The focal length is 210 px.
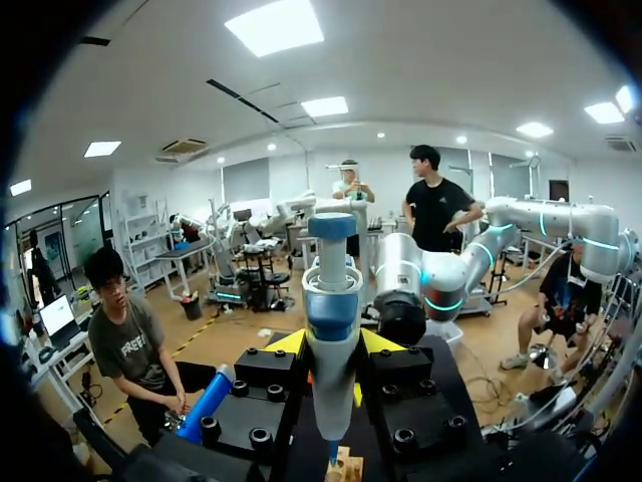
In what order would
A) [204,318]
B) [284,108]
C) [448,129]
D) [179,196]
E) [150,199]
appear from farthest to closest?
[179,196] → [150,199] → [448,129] → [284,108] → [204,318]

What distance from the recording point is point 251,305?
2.565m

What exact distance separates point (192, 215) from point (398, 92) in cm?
531.2

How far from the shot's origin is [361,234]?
2.459 meters

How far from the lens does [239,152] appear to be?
415.2cm

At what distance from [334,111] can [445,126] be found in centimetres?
199.6

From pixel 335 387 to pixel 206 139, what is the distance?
163.93 inches

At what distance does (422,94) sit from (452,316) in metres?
2.849

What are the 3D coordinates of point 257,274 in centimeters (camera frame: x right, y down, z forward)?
(-98.2, 31.7, 271.9)

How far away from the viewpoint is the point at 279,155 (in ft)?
16.760

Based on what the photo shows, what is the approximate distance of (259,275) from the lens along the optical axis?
2686mm

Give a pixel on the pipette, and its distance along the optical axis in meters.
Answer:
(331,382), 0.095 meters

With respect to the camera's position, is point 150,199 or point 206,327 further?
point 150,199

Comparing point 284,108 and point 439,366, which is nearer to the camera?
point 439,366

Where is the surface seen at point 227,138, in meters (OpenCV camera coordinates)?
(-1.913, -2.083, 3.196)

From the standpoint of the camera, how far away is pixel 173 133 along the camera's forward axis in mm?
2182

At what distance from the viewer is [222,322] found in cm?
217.9

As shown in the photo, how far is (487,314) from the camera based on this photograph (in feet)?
6.064
